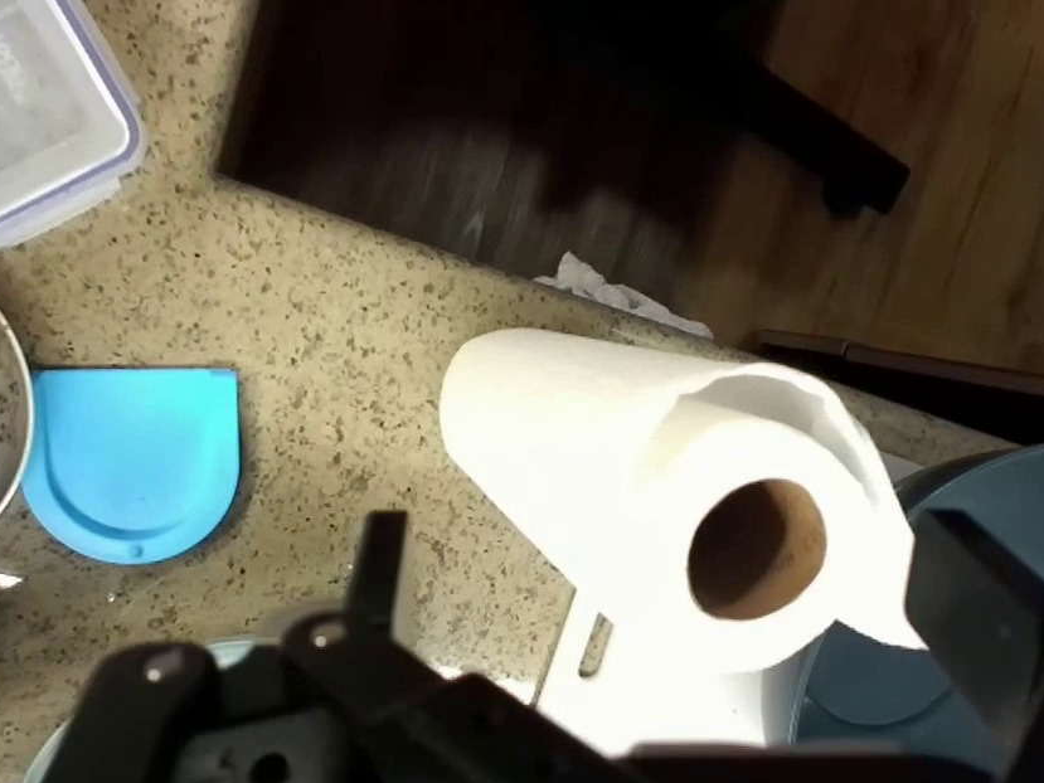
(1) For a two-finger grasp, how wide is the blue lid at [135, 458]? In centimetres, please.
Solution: 10.4 cm
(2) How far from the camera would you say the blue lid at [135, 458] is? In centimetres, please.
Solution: 48.3 cm
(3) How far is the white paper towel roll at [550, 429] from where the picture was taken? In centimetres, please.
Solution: 31.8 cm
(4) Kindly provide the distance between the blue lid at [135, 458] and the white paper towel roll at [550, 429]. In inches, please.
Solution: 10.5 in
